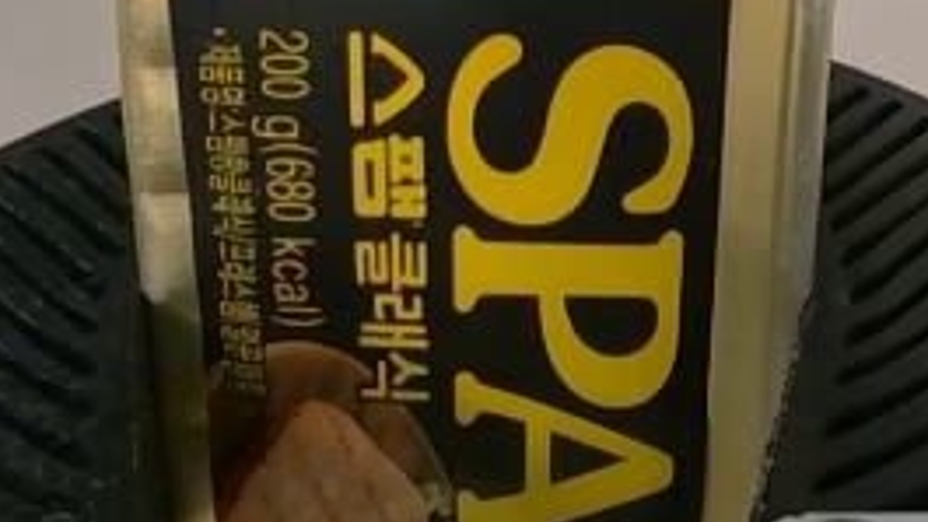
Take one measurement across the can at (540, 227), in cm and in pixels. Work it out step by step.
Physical size: about 4.5 cm
Edges: (138, 227), (814, 227)
Size in the image = 814 - 138 = 676 px
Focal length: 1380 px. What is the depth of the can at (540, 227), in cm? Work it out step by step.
Depth = focal length * physical size / size in the image = 1380 * 4.5 / 676 = 9.2 cm
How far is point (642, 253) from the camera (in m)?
0.090
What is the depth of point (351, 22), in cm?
8.6
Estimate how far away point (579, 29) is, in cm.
8.6
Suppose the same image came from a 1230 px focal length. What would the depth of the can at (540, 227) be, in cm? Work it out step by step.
Depth = focal length * physical size / size in the image = 1230 * 4.5 / 676 = 8.2 cm
